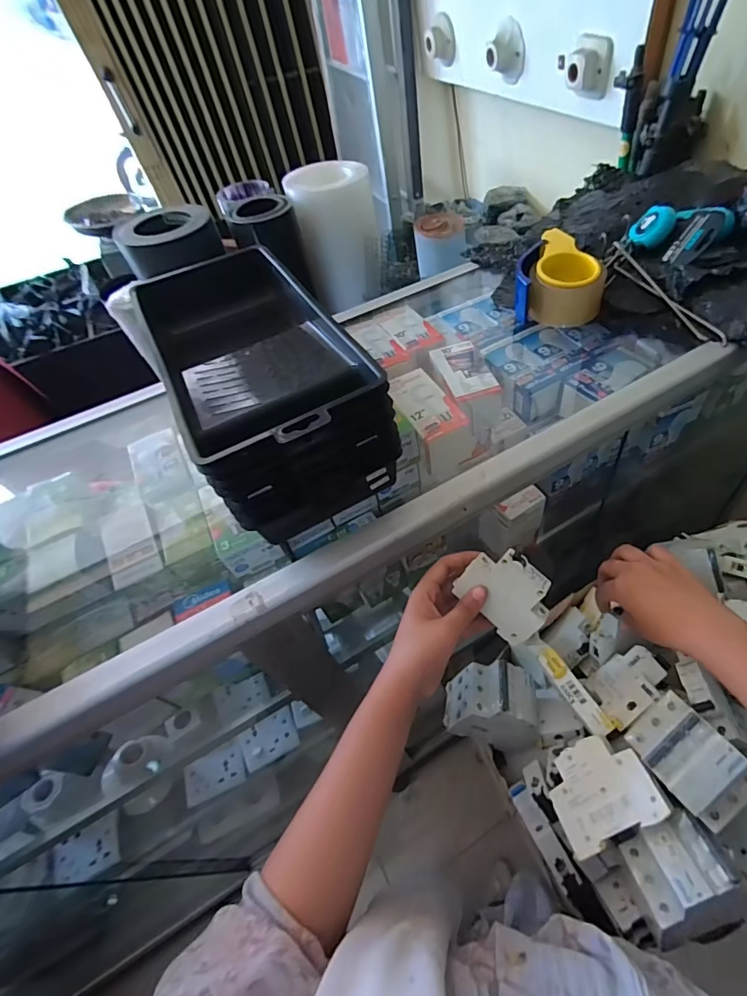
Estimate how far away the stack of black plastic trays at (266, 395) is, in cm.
46.2
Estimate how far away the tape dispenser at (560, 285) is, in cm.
62.8
